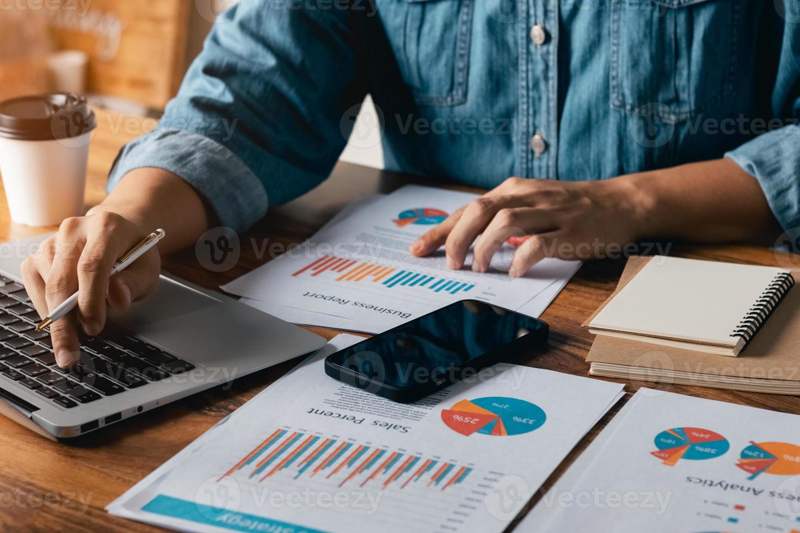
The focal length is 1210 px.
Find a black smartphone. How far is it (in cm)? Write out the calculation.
Position in the image: (435, 349)
Endpoints: (328, 375), (544, 322)
Apparent span = √((544 − 328)² + (375 − 322)²) = 222 px
Real span ≈ 14.3 cm
Depth = focal length × real span ÷ apparent span = 1210 × 14.3 ÷ 222 = 77.9 cm
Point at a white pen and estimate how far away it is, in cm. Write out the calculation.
Position in the image: (114, 269)
Endpoints: (36, 330), (162, 231)
Apparent span = √((162 − 36)² + (330 − 231)²) = 160 px
Real span ≈ 10.9 cm
Depth = focal length × real span ÷ apparent span = 1210 × 10.9 ÷ 160 = 82.4 cm
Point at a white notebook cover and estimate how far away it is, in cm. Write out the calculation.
Position in the image: (686, 301)
Endpoints: (589, 324), (787, 272)
Apparent span = √((787 − 589)² + (324 − 272)²) = 205 px
Real span ≈ 14.1 cm
Depth = focal length × real span ÷ apparent span = 1210 × 14.1 ÷ 205 = 83.2 cm
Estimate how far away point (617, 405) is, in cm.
74.0
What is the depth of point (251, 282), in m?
0.91
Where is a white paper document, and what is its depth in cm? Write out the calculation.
Position in the image: (387, 272)
Endpoints: (224, 286), (579, 262)
Apparent span = √((579 − 224)² + (286 − 262)²) = 356 px
Real span ≈ 26.9 cm
Depth = focal length × real span ÷ apparent span = 1210 × 26.9 ÷ 356 = 91.4 cm
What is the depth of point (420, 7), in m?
1.13
